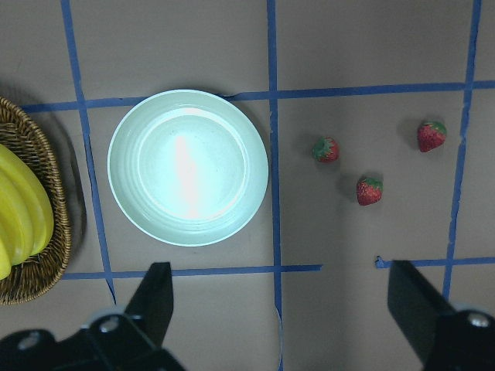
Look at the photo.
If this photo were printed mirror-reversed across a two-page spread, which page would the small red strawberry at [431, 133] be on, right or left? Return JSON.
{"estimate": "left"}
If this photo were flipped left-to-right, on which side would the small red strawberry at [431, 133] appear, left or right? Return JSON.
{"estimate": "left"}
